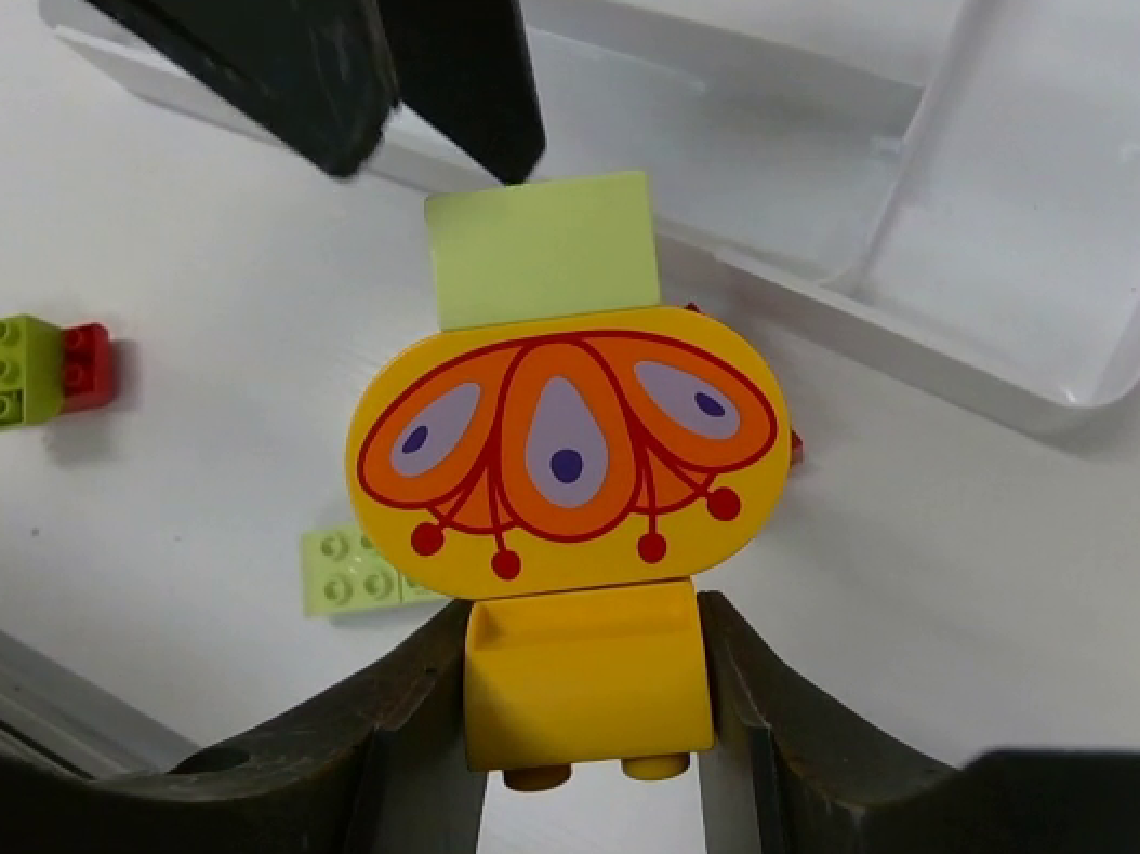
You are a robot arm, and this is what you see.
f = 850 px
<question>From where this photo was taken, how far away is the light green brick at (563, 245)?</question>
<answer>about 11.7 centimeters</answer>
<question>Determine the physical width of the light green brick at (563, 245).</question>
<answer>about 1.8 centimeters</answer>
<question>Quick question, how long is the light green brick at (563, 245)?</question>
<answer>about 3.0 centimeters</answer>
